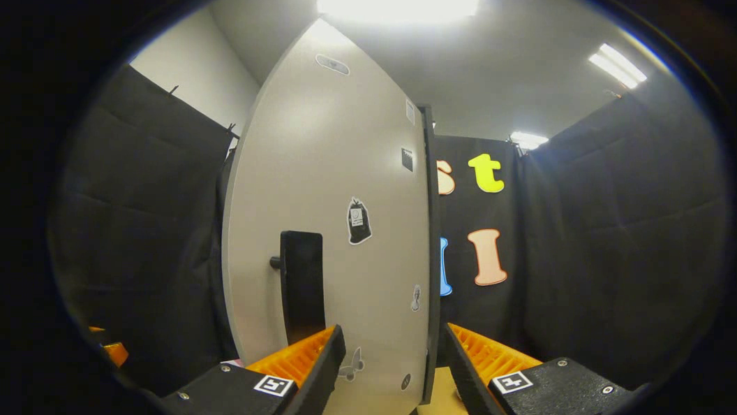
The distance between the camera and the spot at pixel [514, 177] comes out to 1052 millimeters.
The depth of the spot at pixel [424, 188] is 413 millimeters.
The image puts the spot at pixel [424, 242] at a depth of 383 millimeters.
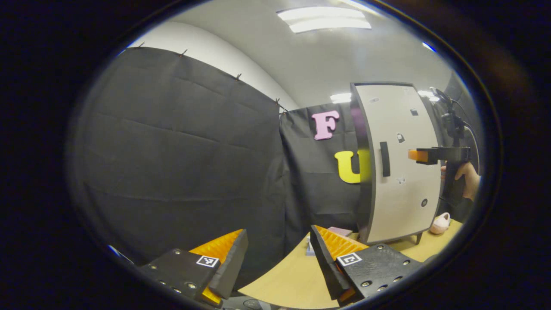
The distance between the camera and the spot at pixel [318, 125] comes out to 1388 millimeters.
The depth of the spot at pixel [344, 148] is 1179 millimeters.
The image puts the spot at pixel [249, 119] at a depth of 1112 millimeters.
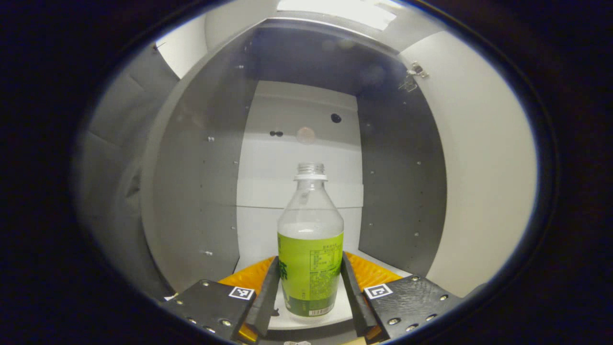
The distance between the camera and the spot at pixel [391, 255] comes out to 279 millimeters.
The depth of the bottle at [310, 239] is 109 millimeters.
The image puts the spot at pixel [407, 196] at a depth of 278 millimeters.
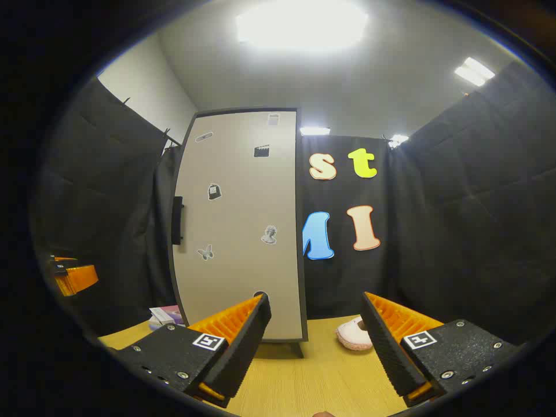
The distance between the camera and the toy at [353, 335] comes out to 492 millimeters.
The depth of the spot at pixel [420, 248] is 637 millimeters.
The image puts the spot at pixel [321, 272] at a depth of 1063 millimeters.
